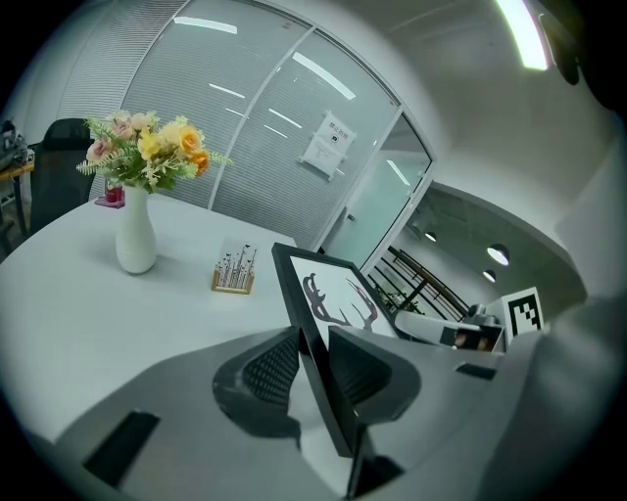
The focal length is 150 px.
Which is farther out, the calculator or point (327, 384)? I can't see the calculator here.
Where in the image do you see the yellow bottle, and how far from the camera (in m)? I don't see the yellow bottle anywhere in the frame.
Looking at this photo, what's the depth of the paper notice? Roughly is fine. around 1.09 meters
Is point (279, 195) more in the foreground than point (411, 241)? yes
